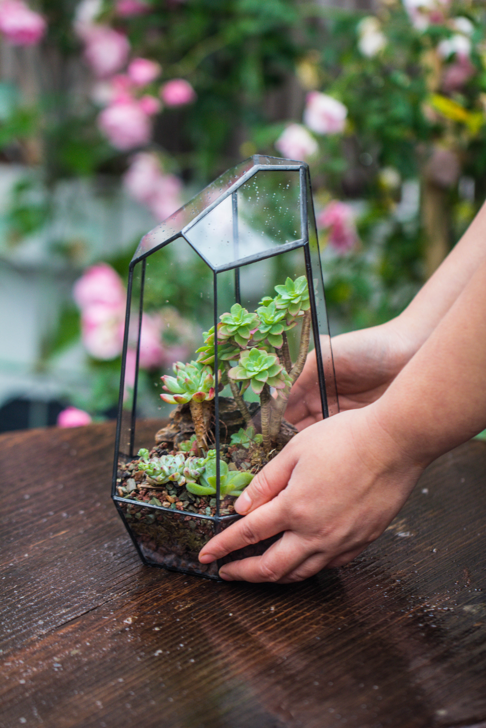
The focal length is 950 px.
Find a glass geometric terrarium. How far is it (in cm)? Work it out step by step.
Pixel: (223, 357)
Edge pixels: (167, 566), (269, 159)
Apparent size = √((269 − 167)² + (566 − 159)²) = 420 px
Physical size ≈ 29.0 cm
Distance from the camera = focal length × physical size ÷ apparent size = 950 × 29.0 ÷ 420 = 65.6 cm
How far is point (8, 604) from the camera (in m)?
0.630
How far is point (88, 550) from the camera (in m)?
0.701
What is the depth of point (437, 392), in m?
0.594
